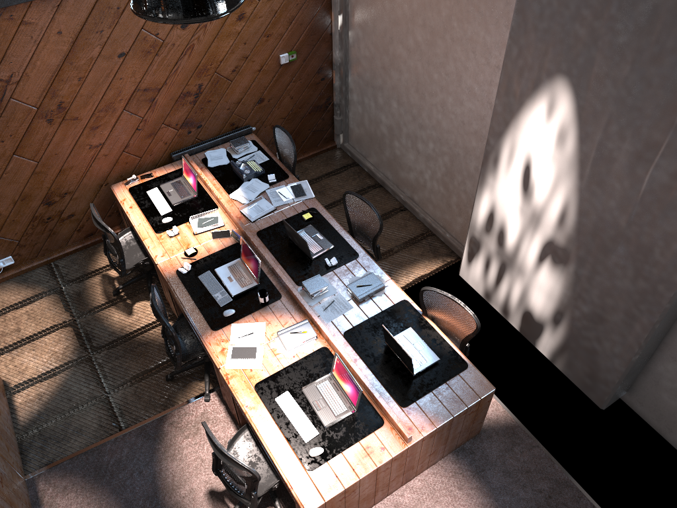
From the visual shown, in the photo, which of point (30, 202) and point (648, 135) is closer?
point (648, 135)

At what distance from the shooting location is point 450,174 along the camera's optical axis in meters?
6.17

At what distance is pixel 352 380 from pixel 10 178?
400 cm

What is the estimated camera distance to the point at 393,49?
20.1ft

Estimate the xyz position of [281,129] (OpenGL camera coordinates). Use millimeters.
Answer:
(-622, 1371, -6452)

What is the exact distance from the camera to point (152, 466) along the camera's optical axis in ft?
16.2

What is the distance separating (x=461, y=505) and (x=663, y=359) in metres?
2.01

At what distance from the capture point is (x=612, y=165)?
3976 mm

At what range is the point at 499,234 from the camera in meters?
5.34

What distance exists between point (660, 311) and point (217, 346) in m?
3.39

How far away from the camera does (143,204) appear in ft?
20.0

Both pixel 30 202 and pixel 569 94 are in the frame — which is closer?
pixel 569 94

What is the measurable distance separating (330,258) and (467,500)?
238cm

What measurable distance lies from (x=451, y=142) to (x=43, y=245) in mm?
4545

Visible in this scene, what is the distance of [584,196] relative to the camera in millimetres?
4303

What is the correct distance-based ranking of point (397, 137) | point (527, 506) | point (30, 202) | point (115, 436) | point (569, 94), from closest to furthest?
point (569, 94) < point (527, 506) < point (115, 436) < point (30, 202) < point (397, 137)

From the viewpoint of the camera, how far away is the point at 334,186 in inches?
292

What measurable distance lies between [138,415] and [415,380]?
2533mm

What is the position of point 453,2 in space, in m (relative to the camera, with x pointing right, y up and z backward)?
(1.00, 2.19, -5.10)

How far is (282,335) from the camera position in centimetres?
490

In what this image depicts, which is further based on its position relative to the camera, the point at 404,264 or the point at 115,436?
the point at 404,264

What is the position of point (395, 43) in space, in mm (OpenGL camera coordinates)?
(590, 2172, -6048)

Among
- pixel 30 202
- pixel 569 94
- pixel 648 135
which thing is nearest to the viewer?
pixel 648 135
